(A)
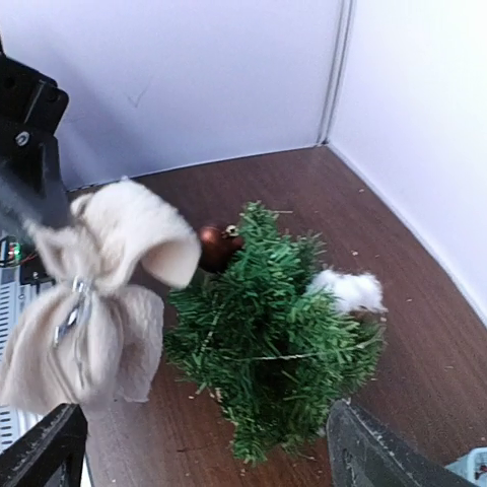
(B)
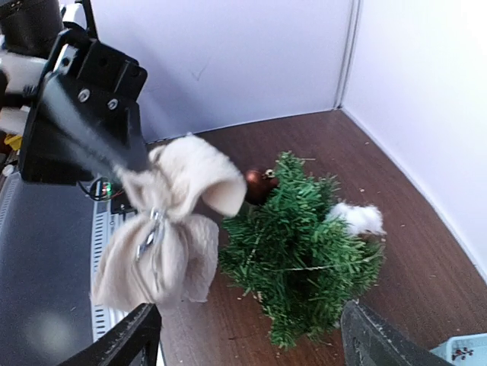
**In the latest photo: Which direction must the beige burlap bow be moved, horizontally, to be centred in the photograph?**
right

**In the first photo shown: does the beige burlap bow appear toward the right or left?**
left

